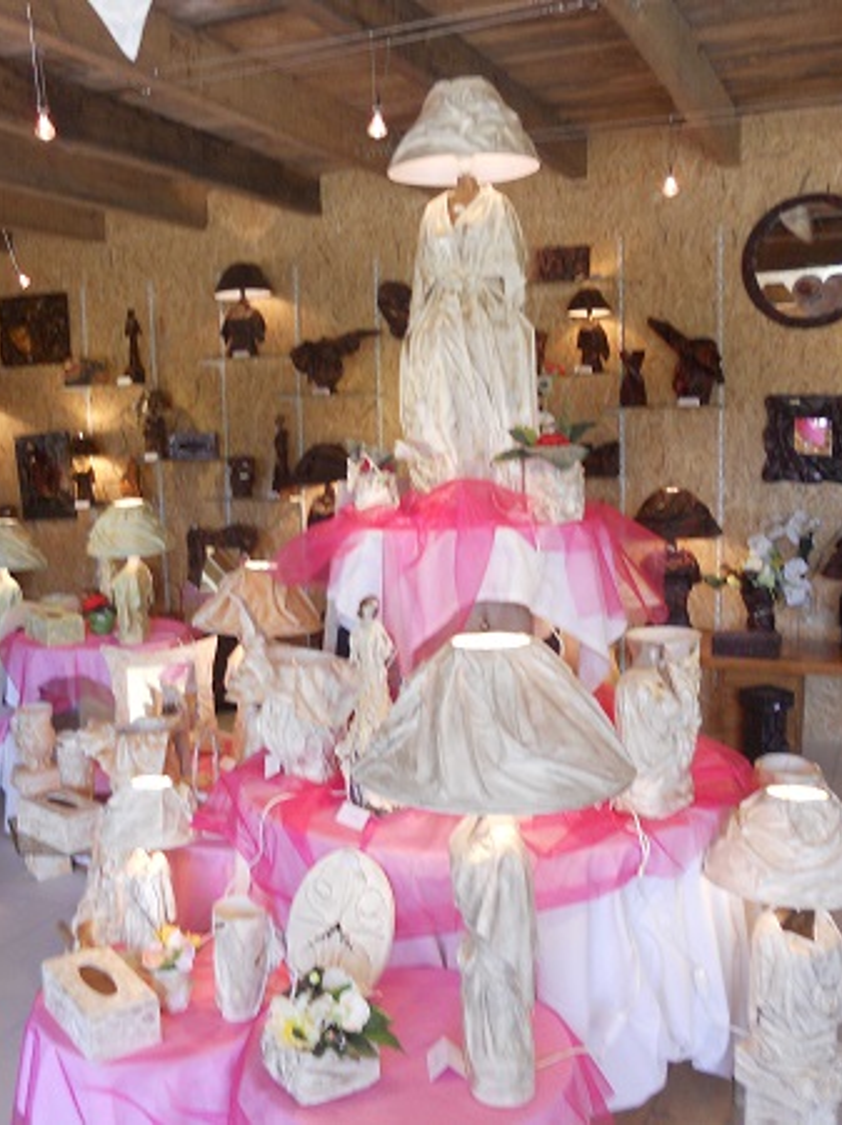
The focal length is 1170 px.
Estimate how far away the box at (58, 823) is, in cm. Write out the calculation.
Edge pixels: (14, 823), (98, 823)
Physical span ≈ 21.4 cm
Span in pixels = 98 - 14 = 84 px
Distance = focal length * physical span / span in pixels = 1170 * 21.4 / 84 = 298.1 cm
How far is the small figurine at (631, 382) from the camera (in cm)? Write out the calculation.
Edge pixels: (633, 349), (633, 408)
Physical span ≈ 26.4 cm
Span in pixels = 408 - 349 = 59 px
Distance = focal length * physical span / span in pixels = 1170 * 26.4 / 59 = 523.5 cm
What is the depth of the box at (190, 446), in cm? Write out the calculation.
Edge pixels: (166, 446), (219, 446)
Physical span ≈ 28.5 cm
Span in pixels = 219 - 166 = 53 px
Distance = focal length * physical span / span in pixels = 1170 * 28.5 / 53 = 629.2 cm
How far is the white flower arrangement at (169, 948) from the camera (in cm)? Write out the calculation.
Edge pixels: (142, 952), (196, 952)
Physical span ≈ 10.3 cm
Span in pixels = 196 - 142 = 54 px
Distance = focal length * physical span / span in pixels = 1170 * 10.3 / 54 = 223.2 cm
